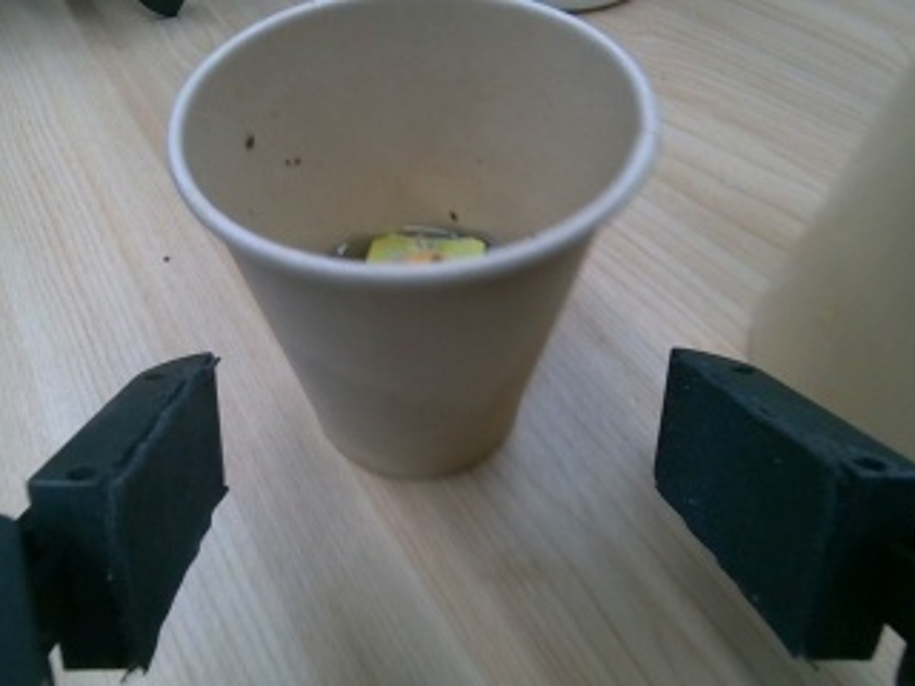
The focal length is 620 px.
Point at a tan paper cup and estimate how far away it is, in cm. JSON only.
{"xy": [381, 115], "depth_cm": 13.0}
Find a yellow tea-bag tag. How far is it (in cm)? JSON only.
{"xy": [398, 250], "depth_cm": 14.6}
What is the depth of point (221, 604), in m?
0.132
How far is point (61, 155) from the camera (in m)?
0.227
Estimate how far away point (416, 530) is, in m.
0.139
